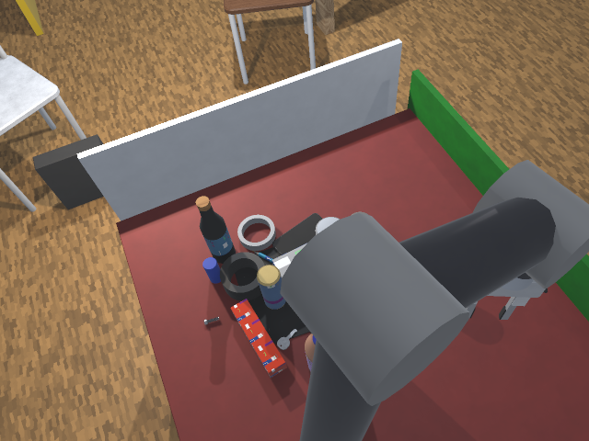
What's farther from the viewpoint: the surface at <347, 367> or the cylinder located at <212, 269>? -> the cylinder located at <212, 269>
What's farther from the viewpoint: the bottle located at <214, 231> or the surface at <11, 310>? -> the surface at <11, 310>
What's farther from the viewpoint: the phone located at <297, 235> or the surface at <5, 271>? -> the surface at <5, 271>
